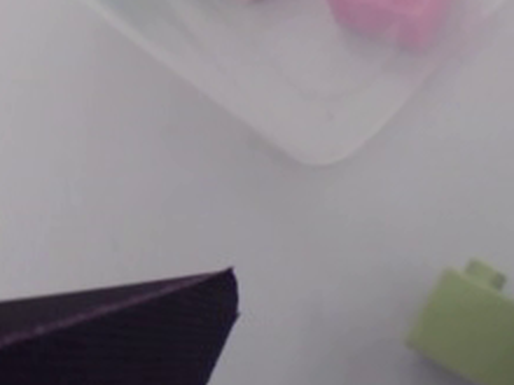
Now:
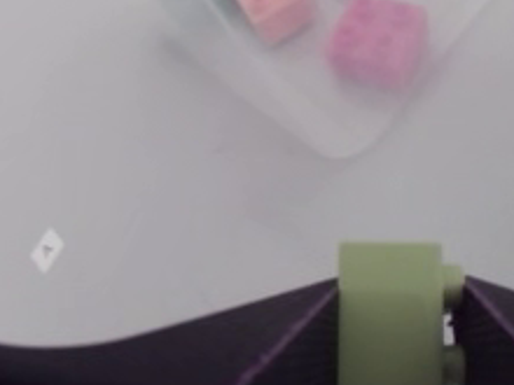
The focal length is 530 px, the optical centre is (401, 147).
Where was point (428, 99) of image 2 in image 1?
[443, 96]
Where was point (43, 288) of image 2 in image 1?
out of view
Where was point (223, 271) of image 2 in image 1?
hidden
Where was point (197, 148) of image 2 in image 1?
[145, 127]
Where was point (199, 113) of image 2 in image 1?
[154, 82]
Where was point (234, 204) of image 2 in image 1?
[178, 208]
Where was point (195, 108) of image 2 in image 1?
[150, 75]
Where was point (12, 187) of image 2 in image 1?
out of view
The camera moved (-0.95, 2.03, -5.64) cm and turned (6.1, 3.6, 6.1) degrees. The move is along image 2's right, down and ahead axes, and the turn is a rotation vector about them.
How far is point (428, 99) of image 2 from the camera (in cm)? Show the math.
Match in image 1: (443, 96)
Lens distortion: small
Without the rotation = (443, 96) rotated by (-6.1, -3.6, -6.1) degrees = (407, 150)
Shift in y = 150 - 99 = 51 px
Pixels from centre = 150 - 147 = 3 px
Depth = (focal length × move down - pixels from centre × move ahead) / shift = (530 × 2.03 - 3 × (-5.64)) / 51 = (1075.9 - (-16.92)) / 51 = 1092.82 / 51 = 21.4 cm
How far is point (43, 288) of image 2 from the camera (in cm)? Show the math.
Match in image 1: out of view, so can't triangulate
Estimated depth ≈ 19.5 cm
